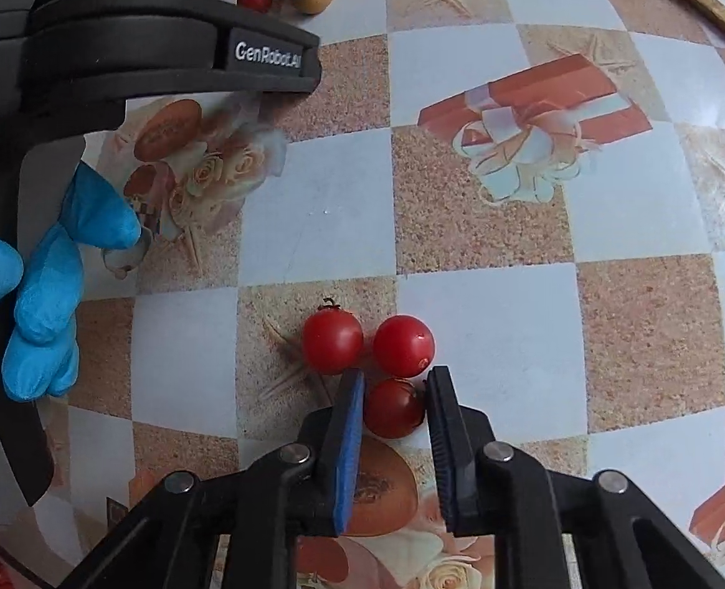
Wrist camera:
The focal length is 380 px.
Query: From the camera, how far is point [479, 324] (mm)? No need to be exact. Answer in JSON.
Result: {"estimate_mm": 129}
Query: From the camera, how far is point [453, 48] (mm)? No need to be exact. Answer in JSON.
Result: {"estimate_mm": 152}
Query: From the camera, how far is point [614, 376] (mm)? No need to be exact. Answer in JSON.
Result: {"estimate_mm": 112}
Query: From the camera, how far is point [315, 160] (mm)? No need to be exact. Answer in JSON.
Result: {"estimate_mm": 156}
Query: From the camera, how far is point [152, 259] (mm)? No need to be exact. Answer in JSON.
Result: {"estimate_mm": 171}
